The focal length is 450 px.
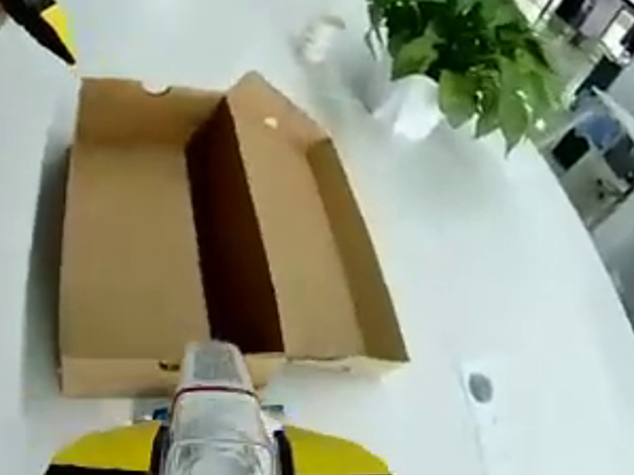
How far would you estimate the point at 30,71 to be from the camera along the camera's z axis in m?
0.462

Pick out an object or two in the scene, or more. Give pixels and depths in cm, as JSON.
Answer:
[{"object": "shoe box", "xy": [202, 236], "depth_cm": 43.8}]

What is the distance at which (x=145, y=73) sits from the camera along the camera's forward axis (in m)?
0.554

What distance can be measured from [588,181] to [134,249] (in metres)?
4.362

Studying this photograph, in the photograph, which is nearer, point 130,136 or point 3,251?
point 3,251

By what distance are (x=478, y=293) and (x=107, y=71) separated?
59.2cm

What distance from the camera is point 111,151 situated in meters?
0.445

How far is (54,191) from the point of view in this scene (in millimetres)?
385

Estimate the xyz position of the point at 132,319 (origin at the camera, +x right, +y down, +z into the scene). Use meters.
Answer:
(-0.154, 0.071, 0.352)

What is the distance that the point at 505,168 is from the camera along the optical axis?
2.938 feet

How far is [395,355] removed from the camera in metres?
0.423

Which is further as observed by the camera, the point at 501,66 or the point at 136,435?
the point at 501,66

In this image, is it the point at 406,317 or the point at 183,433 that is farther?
the point at 406,317

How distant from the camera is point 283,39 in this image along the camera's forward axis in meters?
0.787

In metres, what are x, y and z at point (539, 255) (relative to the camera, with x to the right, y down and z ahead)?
(0.411, 0.035, 0.751)

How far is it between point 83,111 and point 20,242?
153 millimetres

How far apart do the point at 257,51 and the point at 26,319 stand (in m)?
0.581

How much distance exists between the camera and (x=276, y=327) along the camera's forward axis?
1.050 feet
